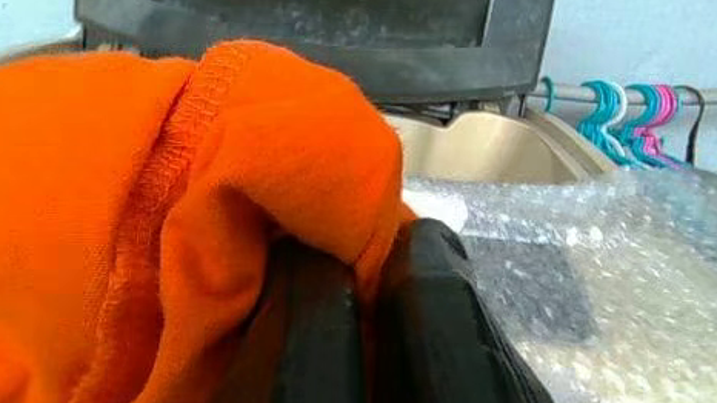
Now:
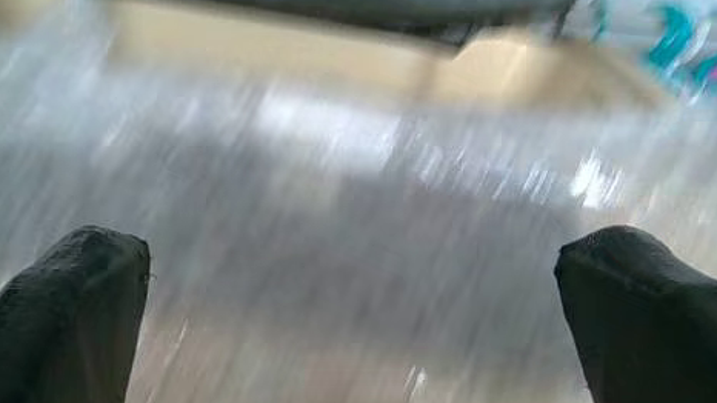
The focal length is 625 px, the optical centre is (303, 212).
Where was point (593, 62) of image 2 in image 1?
[551, 131]
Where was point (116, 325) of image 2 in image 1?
on the gripper
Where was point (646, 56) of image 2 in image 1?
[586, 120]
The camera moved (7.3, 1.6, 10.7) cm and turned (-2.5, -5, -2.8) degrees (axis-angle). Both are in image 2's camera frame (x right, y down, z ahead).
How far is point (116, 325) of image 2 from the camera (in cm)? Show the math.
Match in image 1: it moves with the camera, so can't triangulate
Estimated depth ≈ 8.7 cm
